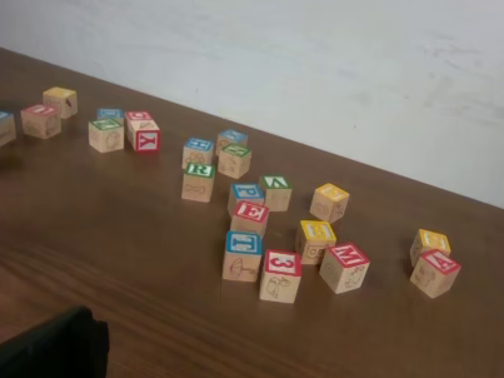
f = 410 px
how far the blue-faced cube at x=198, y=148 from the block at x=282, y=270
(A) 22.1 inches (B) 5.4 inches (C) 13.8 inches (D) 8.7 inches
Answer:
D
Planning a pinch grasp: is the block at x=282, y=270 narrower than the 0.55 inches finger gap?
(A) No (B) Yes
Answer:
A
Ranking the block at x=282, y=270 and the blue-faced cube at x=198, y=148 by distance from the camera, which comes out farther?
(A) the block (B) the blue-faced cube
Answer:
B
